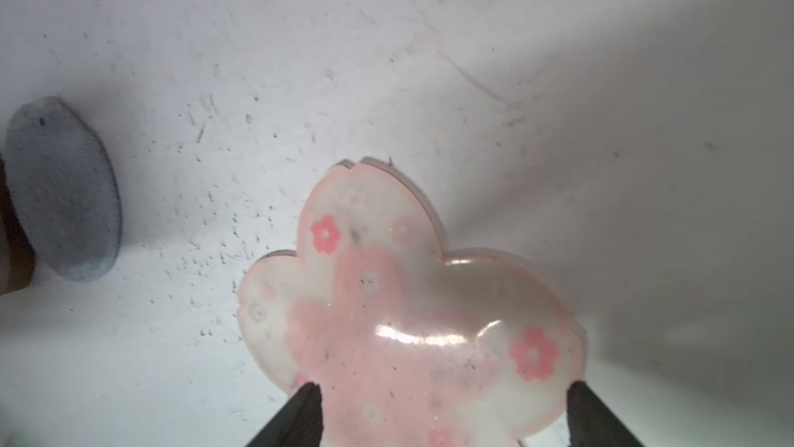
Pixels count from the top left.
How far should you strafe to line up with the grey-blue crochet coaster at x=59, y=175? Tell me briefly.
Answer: 223 millimeters to the left to line up with the grey-blue crochet coaster at x=59, y=175.
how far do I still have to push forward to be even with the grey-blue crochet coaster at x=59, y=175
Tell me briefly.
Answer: 122 millimeters.
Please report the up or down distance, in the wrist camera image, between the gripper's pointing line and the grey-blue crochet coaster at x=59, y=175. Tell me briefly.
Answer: Offset is 17 millimeters up.
